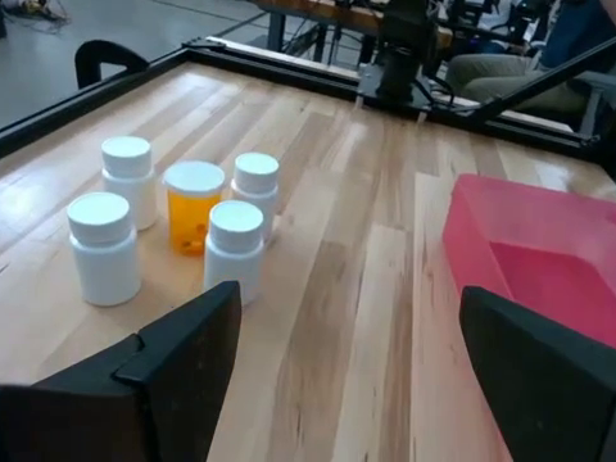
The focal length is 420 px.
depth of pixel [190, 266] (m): 0.33
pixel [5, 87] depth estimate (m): 2.53
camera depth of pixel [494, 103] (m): 0.69
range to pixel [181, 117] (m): 0.55
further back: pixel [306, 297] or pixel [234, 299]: pixel [306, 297]
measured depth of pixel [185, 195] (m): 0.30
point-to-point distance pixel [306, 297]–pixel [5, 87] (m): 3.00
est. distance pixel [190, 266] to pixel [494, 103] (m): 0.59
